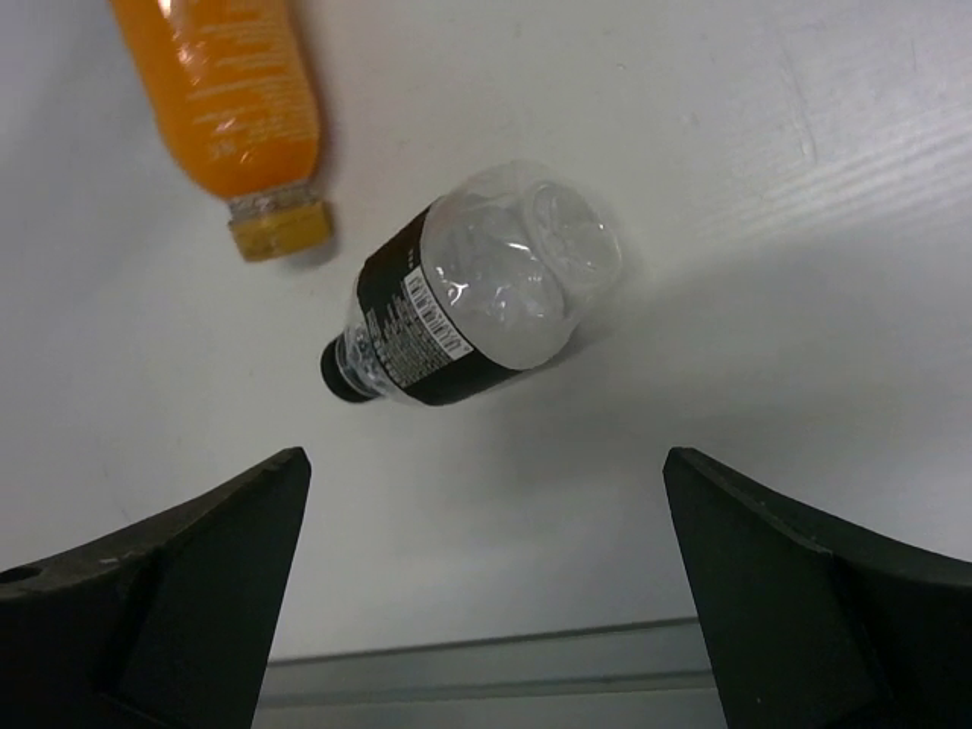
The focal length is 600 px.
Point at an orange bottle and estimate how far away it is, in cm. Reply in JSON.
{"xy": [217, 61], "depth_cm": 21.1}
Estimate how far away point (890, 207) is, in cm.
17.3
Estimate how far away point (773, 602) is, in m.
0.092
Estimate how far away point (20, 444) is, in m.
0.462
